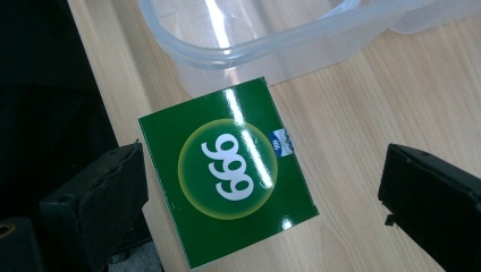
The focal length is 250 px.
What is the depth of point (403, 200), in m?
0.078
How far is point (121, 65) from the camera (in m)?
0.211
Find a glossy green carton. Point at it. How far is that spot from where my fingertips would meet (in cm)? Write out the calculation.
Where the fingertips would meet: at (259, 150), depth ~ 11.2 cm
Glossy green carton: at (237, 196), depth ~ 13.2 cm
Ahead = object depth - fingertip depth = 13.2 - 11.2 = 2.0 cm
Right of the fingertips ~ -1.0 cm
Down from the fingertips ~ 2.6 cm
Total distance = sqrt(ahead**2 + right**2 + down**2) = sqrt(2.0**2 + (-1.0)**2 + 2.6**2) = 3.4 cm
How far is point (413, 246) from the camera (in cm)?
21.7
